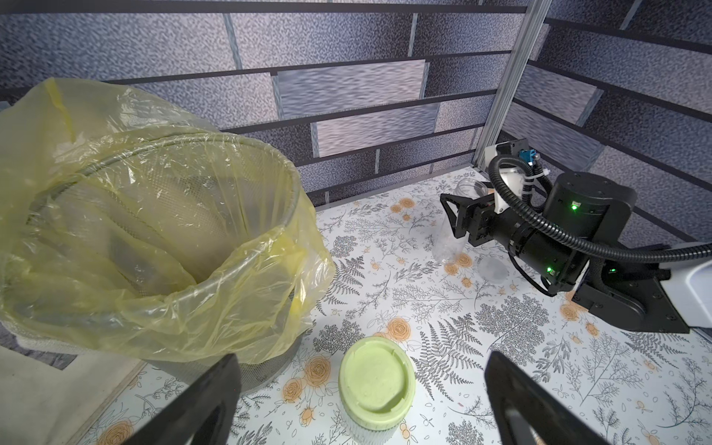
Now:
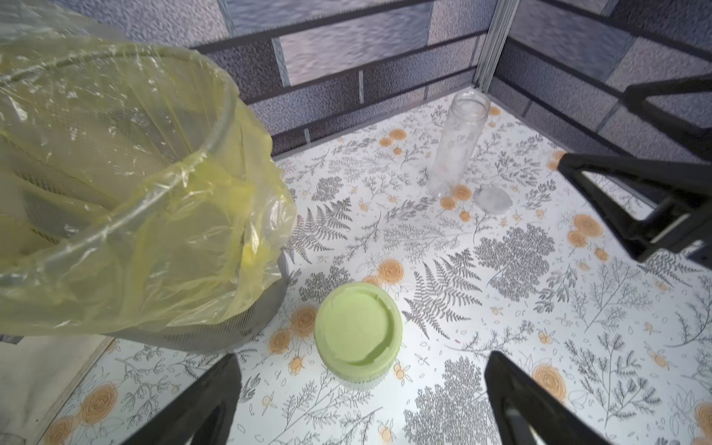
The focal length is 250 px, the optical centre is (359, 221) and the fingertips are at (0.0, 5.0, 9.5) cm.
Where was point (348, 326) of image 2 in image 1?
[368, 376]
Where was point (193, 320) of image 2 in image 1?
[239, 359]
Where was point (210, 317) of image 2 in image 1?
[251, 357]
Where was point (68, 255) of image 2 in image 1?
[194, 297]
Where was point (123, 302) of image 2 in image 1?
[210, 337]
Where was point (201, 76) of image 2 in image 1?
[269, 161]
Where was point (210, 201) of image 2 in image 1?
[281, 263]
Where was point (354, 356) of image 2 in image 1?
[374, 403]
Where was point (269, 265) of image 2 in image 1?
[304, 315]
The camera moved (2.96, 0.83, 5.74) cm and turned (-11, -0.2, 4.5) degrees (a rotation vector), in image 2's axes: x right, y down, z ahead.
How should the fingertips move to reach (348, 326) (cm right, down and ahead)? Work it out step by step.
In image 1: (368, 376)
Lens distortion: small
Without the rotation = (368, 376) rotated by (11, 0.2, -4.5) degrees = (377, 315)
Shift in x = 377 - 348 = 29 px
Pixels from centre = 377 - 359 = 18 px
Depth = (focal length × move right - pixels from centre × move ahead) / shift = (250 × 2.96 - 18 × 5.74) / 29 = (740 - 103.32) / 29 = 636.68 / 29 = 22.0 cm
Right of the camera ≈ -1.0 cm
Down from the camera ≈ 8.7 cm
Offset = (right, down, depth) - fingertips = (-1.0, 8.7, 22.0) - (0.0, 5.0, 9.5) = (-1.0, 3.7, 12.5) cm
Between the fingers? no
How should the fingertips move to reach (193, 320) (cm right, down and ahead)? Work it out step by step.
In image 1: (239, 359)
Lens distortion: small
Without the rotation = (239, 359) rotated by (11, 0.2, -4.5) degrees = (258, 310)
Shift in x = 258 - 193 = 65 px
Pixels from centre = 258 - 359 = -101 px
Depth = (focal length × move right - pixels from centre × move ahead) / shift = (250 × 2.96 - (-101) × 5.74) / 65 = (740 - (-579.74)) / 65 = 1319.74 / 65 = 20.3 cm
Right of the camera ≈ -13.5 cm
Down from the camera ≈ 7.6 cm
Offset = (right, down, depth) - fingertips = (-13.5, 7.6, 20.3) - (0.0, 5.0, 9.5) = (-13.5, 2.6, 10.8) cm
Between the fingers? no
